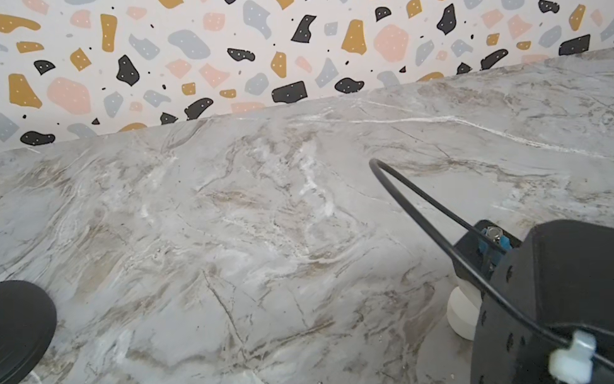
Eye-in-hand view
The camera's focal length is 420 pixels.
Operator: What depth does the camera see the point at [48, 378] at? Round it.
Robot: 0.35 meters.
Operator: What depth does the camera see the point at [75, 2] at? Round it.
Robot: 0.53 meters.
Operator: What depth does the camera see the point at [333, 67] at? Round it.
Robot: 0.68 meters.
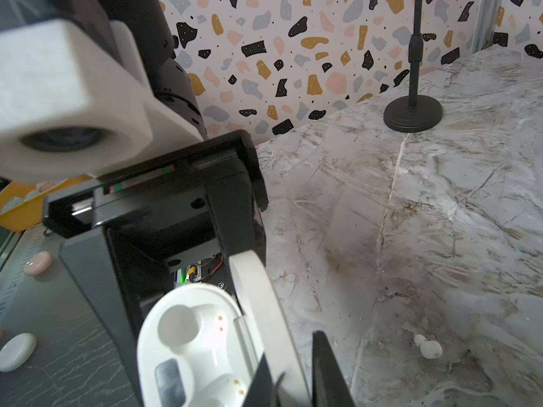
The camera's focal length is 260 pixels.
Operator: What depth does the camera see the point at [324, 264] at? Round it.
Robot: 0.39 meters.
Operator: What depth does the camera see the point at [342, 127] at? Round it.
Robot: 0.59 meters.
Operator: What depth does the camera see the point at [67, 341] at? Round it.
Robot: 0.44 meters.
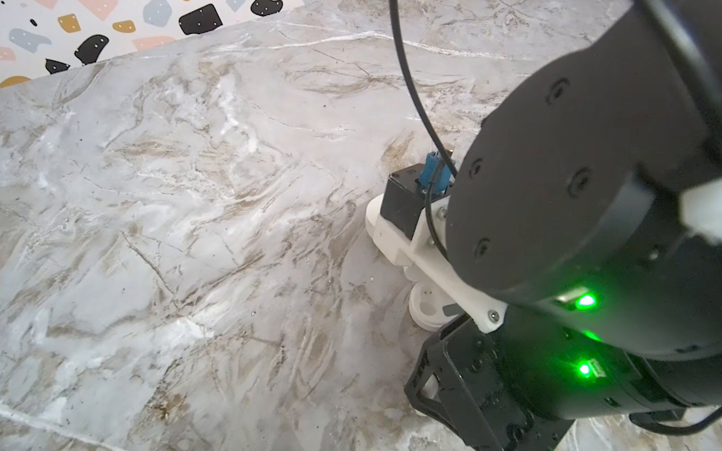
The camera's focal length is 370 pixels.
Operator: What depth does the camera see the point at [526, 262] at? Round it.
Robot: 0.08 meters.
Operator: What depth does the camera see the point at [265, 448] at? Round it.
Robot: 0.24 meters.
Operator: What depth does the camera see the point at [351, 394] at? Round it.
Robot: 0.26 meters.
